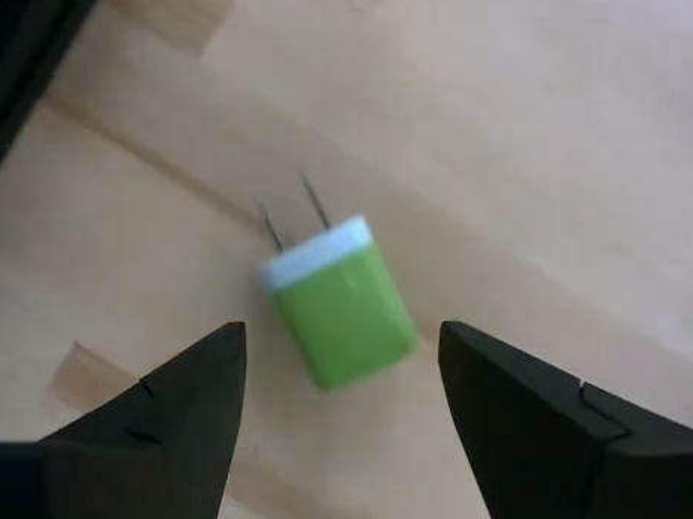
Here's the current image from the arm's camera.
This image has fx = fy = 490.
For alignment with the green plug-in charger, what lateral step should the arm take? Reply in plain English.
Estimate: 0.1 centimetres left.

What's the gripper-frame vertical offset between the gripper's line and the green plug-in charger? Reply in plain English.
Looks like 0.6 centimetres up.

